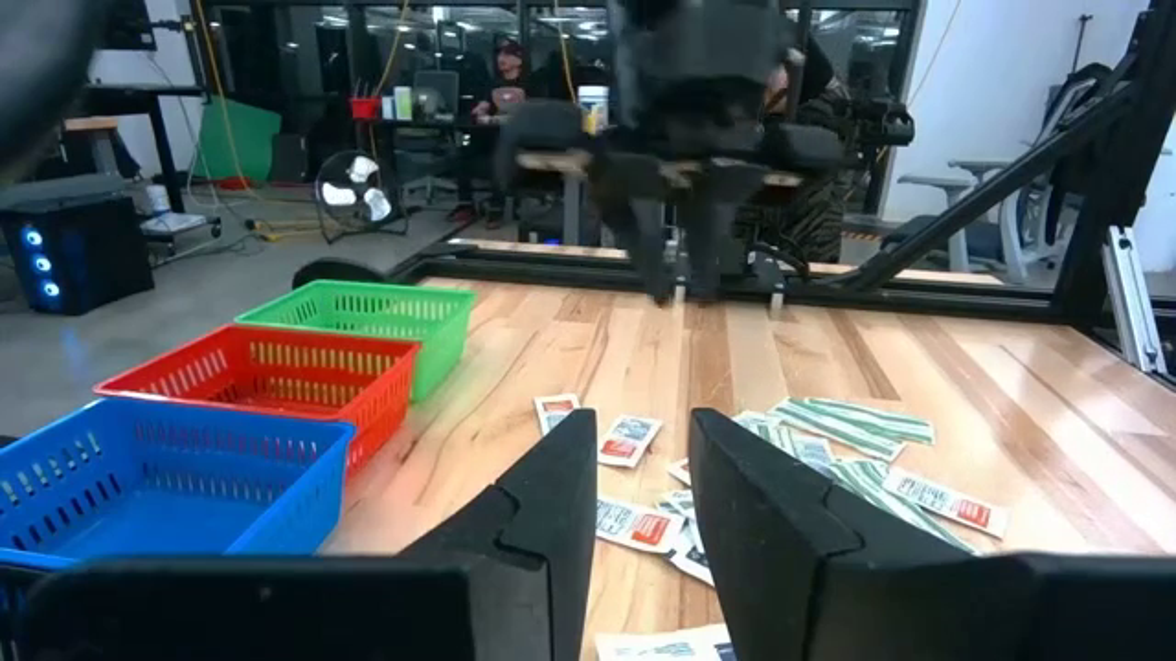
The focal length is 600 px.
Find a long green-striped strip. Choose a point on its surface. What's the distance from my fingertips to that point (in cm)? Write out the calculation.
Where the fingertips would meet: at (646, 440), depth ≈ 11.0 cm
Long green-striped strip: at (811, 421), depth ≈ 43.3 cm
Ahead = object depth - fingertip depth = 43.3 - 11.0 = 32.3 cm
Right of the fingertips ≈ 15.0 cm
Down from the fingertips ≈ 4.3 cm
Total distance = √(ahead² + right² + down²) = √(32.3² + 15.0² + 4.3²) = 35.9 cm
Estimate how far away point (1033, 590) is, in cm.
3.5
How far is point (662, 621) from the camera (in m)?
0.267
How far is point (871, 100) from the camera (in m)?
1.772
